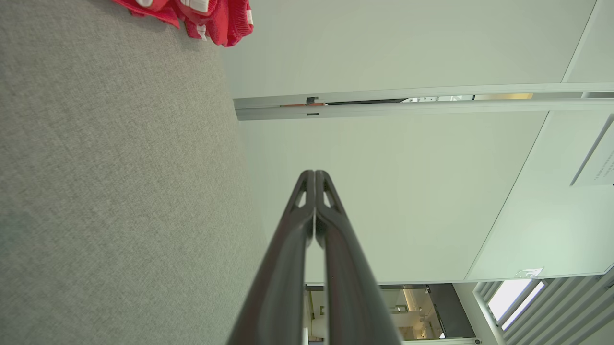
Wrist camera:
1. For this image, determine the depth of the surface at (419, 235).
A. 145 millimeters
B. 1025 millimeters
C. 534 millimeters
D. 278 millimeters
B.
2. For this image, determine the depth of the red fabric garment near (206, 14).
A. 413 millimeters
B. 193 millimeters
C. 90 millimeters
B.
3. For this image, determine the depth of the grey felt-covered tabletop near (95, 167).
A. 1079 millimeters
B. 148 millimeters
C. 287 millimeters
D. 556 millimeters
B.
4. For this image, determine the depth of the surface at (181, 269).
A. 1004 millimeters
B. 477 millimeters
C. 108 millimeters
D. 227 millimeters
D.
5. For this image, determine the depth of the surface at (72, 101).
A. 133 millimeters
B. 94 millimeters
A.
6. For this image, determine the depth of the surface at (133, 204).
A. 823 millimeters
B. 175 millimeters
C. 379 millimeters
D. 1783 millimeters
B.
